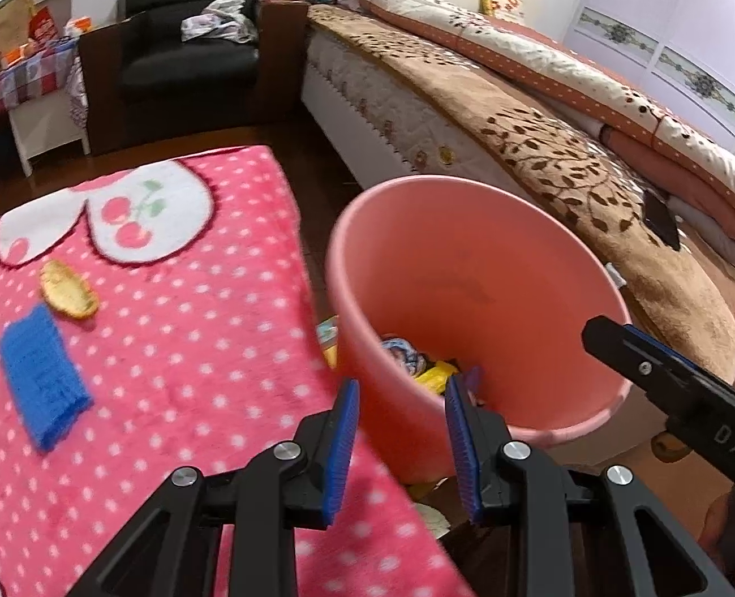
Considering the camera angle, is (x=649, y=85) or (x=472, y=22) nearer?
(x=472, y=22)

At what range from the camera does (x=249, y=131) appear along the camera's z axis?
124.9cm

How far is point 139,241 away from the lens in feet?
0.704

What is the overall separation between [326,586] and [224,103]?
145.2 cm

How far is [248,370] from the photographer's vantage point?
0.175 m

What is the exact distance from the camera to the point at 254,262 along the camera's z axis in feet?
0.701

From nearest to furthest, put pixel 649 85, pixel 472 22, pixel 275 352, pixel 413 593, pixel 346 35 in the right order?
pixel 413 593
pixel 275 352
pixel 472 22
pixel 346 35
pixel 649 85

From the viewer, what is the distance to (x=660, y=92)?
58.76 inches

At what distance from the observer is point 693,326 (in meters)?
0.259

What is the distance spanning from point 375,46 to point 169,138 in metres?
0.915

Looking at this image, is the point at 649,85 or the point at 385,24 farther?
the point at 649,85

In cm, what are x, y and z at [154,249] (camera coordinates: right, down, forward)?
(-15.3, -3.4, 21.3)

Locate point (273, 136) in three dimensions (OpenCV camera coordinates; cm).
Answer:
(-38.6, -64.2, 125.0)

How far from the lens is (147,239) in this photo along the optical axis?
0.217m

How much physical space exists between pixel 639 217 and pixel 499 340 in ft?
0.902

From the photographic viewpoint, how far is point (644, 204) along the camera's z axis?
0.386 m

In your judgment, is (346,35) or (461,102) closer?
(461,102)

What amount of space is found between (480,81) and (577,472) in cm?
76.5

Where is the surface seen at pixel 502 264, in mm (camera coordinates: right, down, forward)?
(130, -33, 319)

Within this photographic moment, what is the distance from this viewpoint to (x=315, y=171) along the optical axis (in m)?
1.153

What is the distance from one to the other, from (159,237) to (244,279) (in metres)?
0.084

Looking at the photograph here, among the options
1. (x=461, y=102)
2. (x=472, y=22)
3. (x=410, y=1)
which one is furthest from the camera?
(x=410, y=1)

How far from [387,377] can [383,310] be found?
0.192 metres
